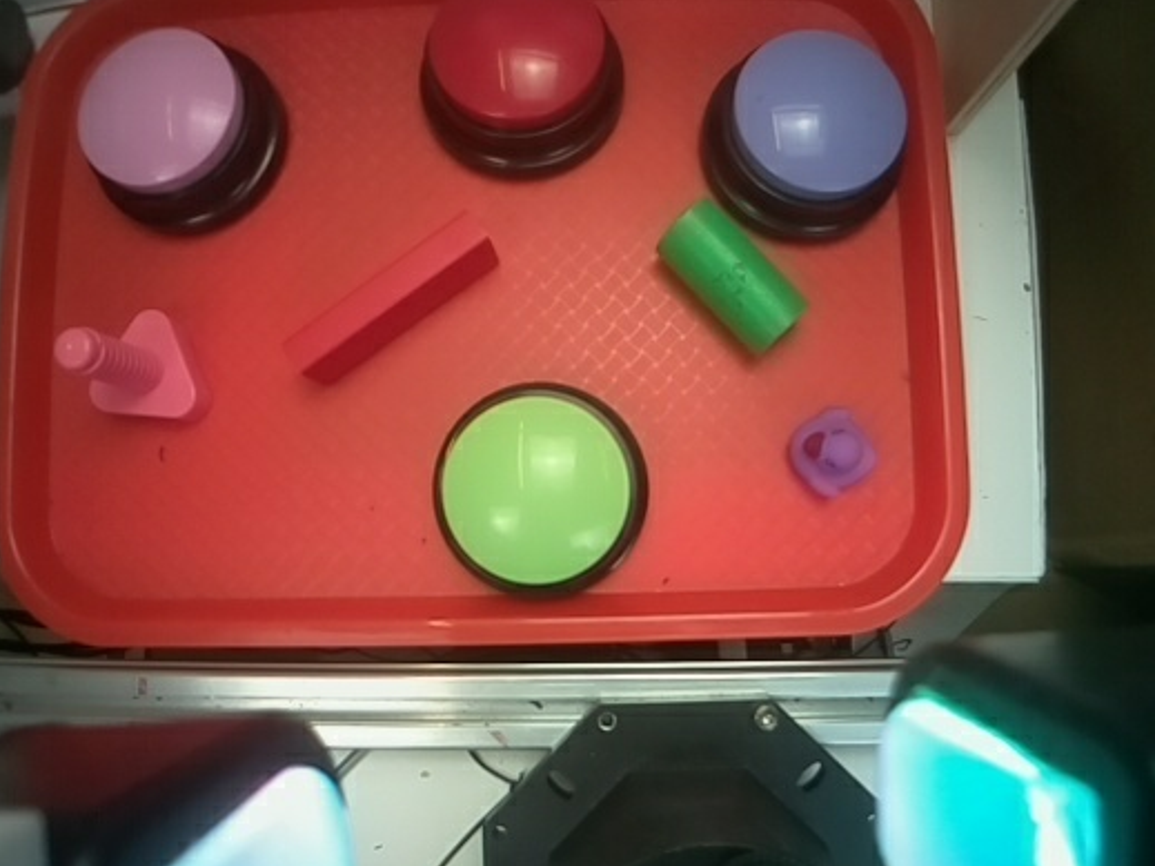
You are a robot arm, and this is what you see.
Input: Check whether the long narrow red bar at 395,294 measures more than 1 cm from side to side.
Output: yes
Input: How long is the green cylinder at 731,279 from one end to the other (centimetres)? Reply in plain English.
Output: I'd put the green cylinder at 731,279 at 6.1 cm.
Input: How far should the jaws open to grab the small purple duck at 835,453 (centimetres)? Reply in plain English.
Output: Probably around 3.0 cm.
Input: How far is the pink button at 172,119 from where the picture was taken (centimetres)? Reply in plain English.
Output: Its depth is about 27.8 cm.
Input: Any idea how wide the green button at 541,488 is (centimetres)? Reply in plain English.
Output: Probably around 7.9 cm.
